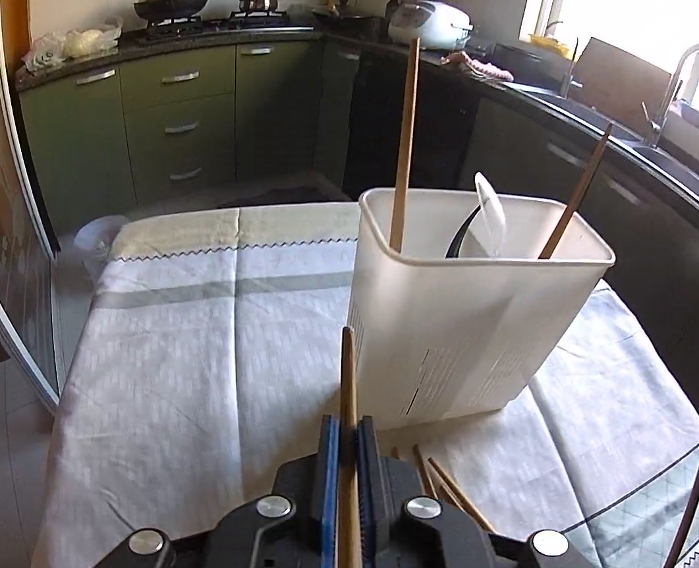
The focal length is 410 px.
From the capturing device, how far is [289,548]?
2.61 inches

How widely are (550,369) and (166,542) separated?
355 mm

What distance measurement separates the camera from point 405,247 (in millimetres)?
227

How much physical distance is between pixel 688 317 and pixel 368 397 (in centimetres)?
88.1

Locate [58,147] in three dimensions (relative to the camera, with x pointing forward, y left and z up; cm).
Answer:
(120.1, 110.4, 56.0)

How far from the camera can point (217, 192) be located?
1791mm

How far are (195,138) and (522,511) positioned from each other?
1.710 m

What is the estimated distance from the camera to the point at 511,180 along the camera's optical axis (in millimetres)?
1055

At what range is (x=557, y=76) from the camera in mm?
1265

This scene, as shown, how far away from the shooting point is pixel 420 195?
0.712 ft

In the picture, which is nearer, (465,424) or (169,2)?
(465,424)

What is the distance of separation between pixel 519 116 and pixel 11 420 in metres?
1.710

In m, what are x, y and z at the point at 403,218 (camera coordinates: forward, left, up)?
(0.207, -0.028, 0.034)

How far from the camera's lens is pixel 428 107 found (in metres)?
1.223

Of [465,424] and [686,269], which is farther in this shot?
[686,269]

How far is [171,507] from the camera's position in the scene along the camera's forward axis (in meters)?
0.211

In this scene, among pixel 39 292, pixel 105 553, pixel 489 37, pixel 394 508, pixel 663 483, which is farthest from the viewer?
pixel 489 37

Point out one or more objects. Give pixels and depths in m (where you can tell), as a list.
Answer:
- pale chopstick (347, 557)
- pale patterned tablecloth (191, 373): 0.293 m
- white slotted plastic utensil bin (468, 320): 0.201 m
